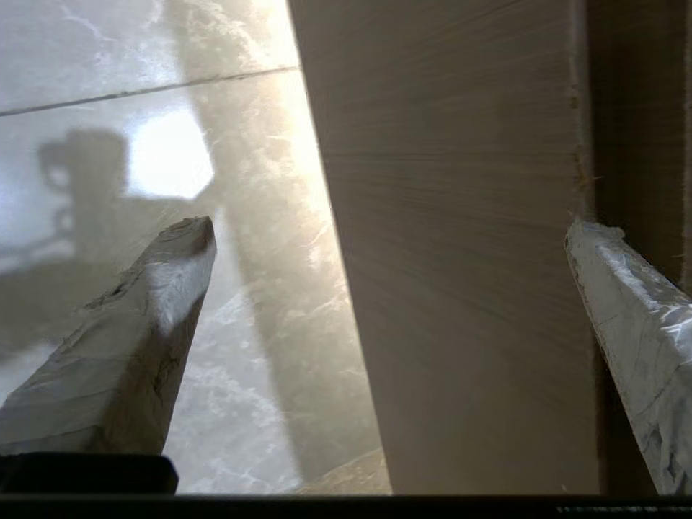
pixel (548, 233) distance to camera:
7 inches
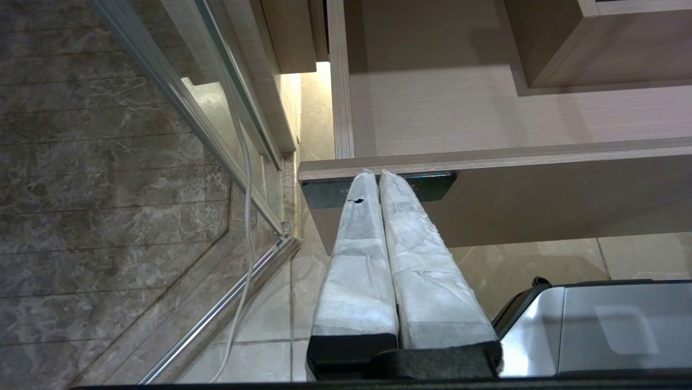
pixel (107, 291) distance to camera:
24 inches
